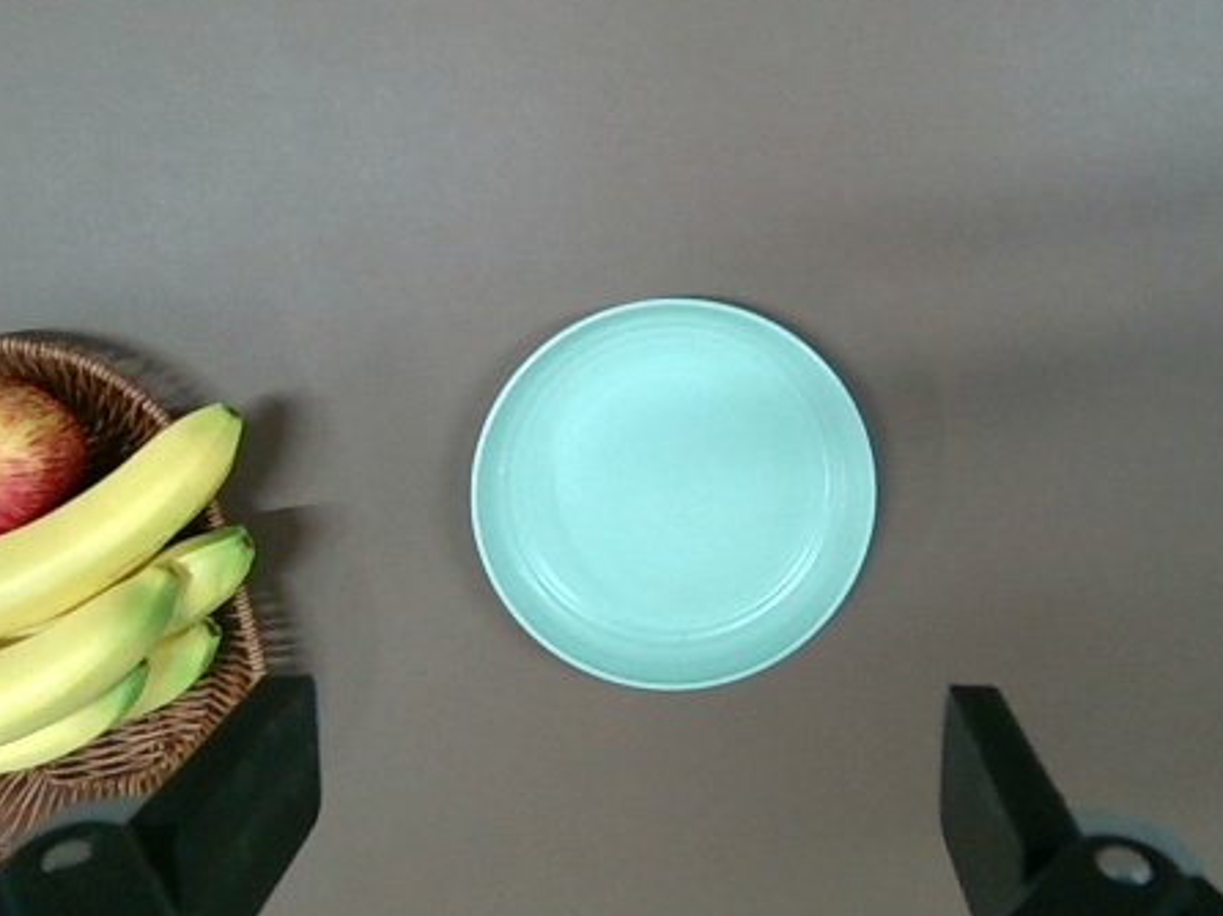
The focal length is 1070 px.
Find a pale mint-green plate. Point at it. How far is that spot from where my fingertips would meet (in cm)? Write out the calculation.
Where the fingertips would meet: pixel (632, 745), depth ~ 16.4 cm
Pale mint-green plate: pixel (675, 462), depth ~ 54.0 cm
Ahead = object depth - fingertip depth = 54.0 - 16.4 = 37.6 cm
Right of the fingertips ~ -0.2 cm
Down from the fingertips ~ -0.2 cm
Total distance = sqrt(ahead**2 + right**2 + down**2) = sqrt(37.6**2 + (-0.2)**2 + (-0.2)**2) = 37.6 cm
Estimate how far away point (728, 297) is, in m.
0.535
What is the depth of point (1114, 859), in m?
0.104
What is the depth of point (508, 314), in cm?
53.1
